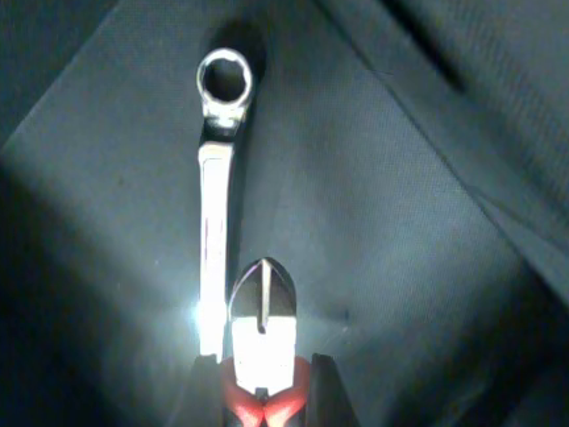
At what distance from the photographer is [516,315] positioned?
0.16m

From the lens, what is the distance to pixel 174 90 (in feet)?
0.48

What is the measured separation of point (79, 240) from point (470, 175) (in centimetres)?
14.8

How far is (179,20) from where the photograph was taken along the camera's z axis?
0.14 m

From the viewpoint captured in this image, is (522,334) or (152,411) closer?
(522,334)

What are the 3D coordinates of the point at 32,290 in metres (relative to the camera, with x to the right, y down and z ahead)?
(-0.108, 0.033, 0.177)

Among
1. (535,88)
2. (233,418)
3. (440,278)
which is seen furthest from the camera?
(440,278)

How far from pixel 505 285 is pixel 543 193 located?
3.5 centimetres

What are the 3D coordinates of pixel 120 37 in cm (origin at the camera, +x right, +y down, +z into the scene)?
(-5.5, -5.9, 14.2)

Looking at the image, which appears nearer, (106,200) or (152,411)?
(106,200)

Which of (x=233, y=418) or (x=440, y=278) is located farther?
(x=440, y=278)

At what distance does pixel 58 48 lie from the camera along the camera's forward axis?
0.13 metres

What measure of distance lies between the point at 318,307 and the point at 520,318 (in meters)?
0.07

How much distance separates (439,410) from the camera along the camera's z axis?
0.575 ft

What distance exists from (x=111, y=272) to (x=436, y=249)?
0.414ft

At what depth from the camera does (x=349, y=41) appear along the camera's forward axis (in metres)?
0.14

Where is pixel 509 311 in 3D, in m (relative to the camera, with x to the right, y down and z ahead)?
(0.082, 0.036, 0.159)

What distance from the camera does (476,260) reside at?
6.08 inches

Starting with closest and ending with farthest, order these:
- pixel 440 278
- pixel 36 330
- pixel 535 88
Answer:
pixel 535 88 → pixel 440 278 → pixel 36 330

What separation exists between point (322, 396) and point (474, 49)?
0.377ft

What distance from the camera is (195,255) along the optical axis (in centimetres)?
16.4

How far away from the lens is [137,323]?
177 mm

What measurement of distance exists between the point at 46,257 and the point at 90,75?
7.7 cm
